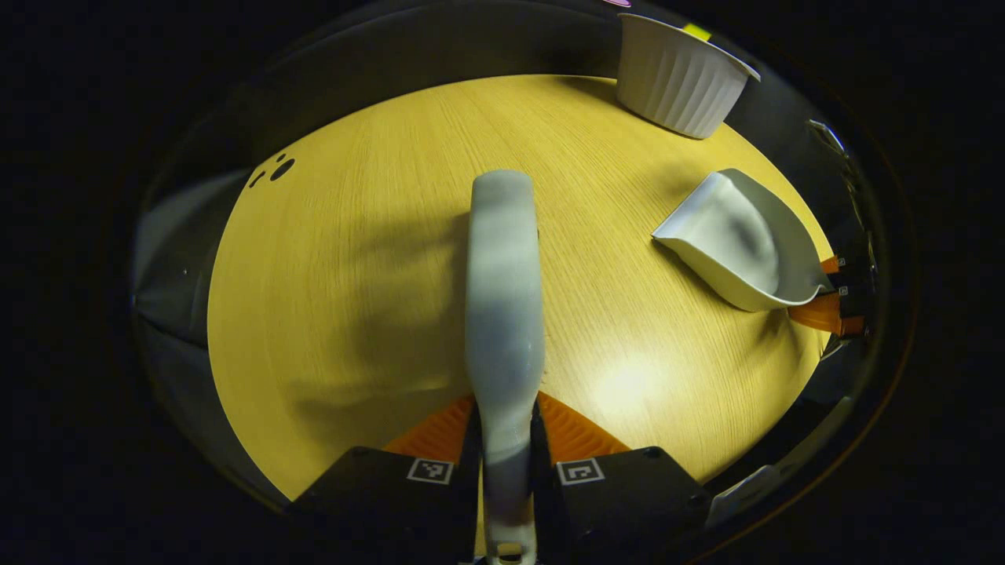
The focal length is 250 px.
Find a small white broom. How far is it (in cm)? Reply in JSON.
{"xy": [502, 298], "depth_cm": 11.4}
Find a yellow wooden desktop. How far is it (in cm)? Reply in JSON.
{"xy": [353, 298], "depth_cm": 16.1}
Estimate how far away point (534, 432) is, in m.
0.098
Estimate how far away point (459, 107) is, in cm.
23.2
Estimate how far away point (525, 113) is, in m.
0.218
